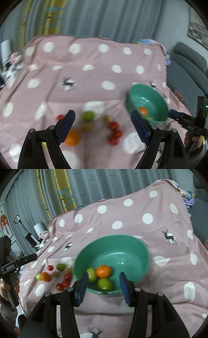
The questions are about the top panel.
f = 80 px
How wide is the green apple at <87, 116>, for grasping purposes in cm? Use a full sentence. The real-world width of the green apple at <87, 116> is close to 4.2 centimetres.
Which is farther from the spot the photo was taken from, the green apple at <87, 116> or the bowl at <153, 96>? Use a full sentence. Looking at the green apple at <87, 116> and the bowl at <153, 96>, the one further back is the bowl.
